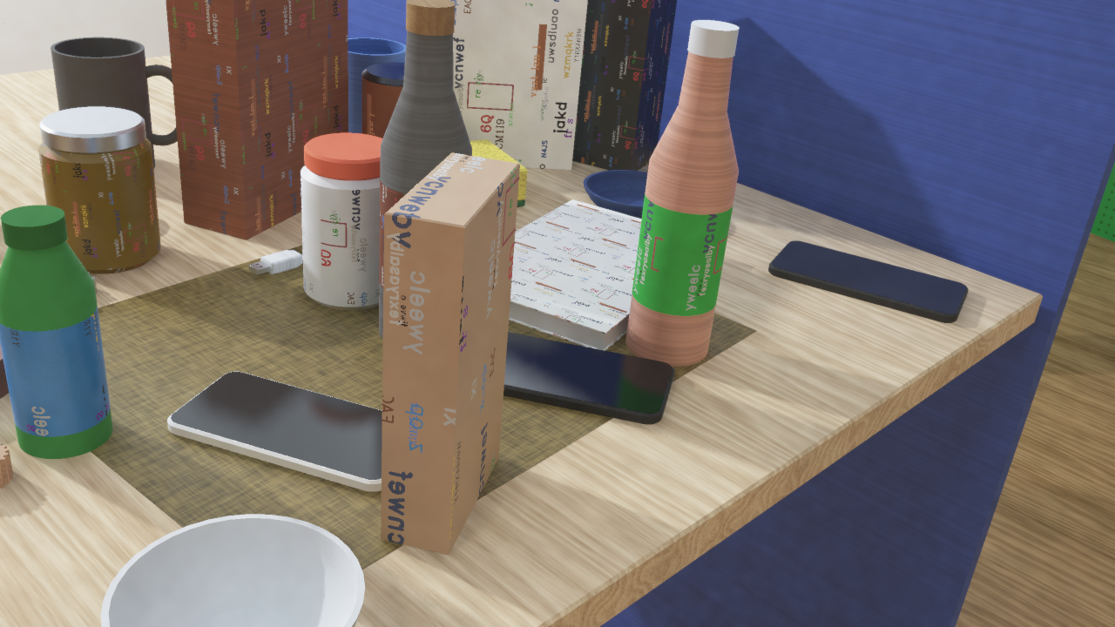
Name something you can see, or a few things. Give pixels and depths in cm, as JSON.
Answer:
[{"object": "phone", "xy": [586, 379], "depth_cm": 69.5}]

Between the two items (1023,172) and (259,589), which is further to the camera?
(1023,172)

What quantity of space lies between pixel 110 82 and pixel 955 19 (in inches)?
29.21

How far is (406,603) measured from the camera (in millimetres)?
507

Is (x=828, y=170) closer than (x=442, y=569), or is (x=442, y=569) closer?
(x=442, y=569)

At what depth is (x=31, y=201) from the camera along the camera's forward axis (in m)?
0.90

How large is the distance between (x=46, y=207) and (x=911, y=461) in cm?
84.0

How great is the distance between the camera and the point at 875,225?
1024 millimetres

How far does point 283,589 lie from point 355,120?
64.8 cm

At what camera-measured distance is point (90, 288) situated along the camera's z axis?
0.56 m

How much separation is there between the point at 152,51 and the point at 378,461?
3084 mm

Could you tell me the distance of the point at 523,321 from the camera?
775mm

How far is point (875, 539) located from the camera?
3.692 feet

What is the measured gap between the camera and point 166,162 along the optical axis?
3.314 feet

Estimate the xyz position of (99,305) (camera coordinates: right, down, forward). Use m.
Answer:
(-0.326, -0.006, 0.746)

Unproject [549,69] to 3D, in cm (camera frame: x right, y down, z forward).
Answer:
(-0.8, -24.2, 103.8)

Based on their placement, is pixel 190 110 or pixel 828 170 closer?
pixel 190 110

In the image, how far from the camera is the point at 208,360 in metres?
0.69
